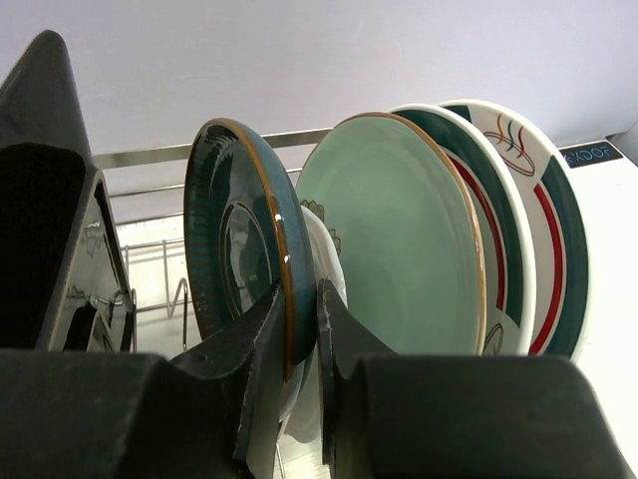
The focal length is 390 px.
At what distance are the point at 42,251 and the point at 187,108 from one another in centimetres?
22.5

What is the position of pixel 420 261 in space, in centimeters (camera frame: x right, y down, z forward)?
(5.0, 0.8, 19.3)

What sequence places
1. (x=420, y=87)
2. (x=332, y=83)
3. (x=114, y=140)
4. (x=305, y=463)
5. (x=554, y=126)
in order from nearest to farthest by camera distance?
1. (x=305, y=463)
2. (x=114, y=140)
3. (x=332, y=83)
4. (x=420, y=87)
5. (x=554, y=126)

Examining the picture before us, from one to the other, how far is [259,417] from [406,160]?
0.518ft

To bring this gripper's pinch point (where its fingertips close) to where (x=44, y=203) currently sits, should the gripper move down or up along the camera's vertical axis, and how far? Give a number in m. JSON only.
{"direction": "up", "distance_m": 0.031}

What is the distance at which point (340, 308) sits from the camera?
11.2 centimetres

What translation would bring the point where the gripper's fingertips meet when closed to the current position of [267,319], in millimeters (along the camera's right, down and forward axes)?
(-7, 3, -48)

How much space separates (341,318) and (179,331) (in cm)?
25.4

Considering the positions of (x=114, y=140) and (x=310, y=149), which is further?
(x=310, y=149)

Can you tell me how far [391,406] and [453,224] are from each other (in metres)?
0.15

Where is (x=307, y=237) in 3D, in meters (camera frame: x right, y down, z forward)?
(-0.004, -0.003, 0.133)

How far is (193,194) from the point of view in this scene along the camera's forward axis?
0.22 meters

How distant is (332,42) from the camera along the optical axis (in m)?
0.31

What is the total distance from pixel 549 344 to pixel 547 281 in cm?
2.9

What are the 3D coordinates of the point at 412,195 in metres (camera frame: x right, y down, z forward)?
(0.047, -0.025, 0.198)

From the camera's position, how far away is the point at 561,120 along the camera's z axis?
484 mm

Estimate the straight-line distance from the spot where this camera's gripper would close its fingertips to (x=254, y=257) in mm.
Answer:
52

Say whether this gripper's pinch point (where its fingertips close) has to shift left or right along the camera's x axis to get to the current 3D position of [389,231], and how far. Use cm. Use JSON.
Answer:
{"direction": "right", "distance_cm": 4.5}

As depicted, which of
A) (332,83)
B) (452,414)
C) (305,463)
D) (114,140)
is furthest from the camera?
(332,83)

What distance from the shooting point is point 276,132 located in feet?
1.19

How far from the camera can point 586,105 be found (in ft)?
1.56

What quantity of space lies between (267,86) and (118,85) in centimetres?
11.3

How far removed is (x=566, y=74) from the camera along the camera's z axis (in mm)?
420

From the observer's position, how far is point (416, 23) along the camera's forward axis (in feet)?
1.04

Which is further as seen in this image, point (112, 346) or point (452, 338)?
point (112, 346)

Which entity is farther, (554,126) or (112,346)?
(554,126)

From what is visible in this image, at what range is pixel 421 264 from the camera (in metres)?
0.19
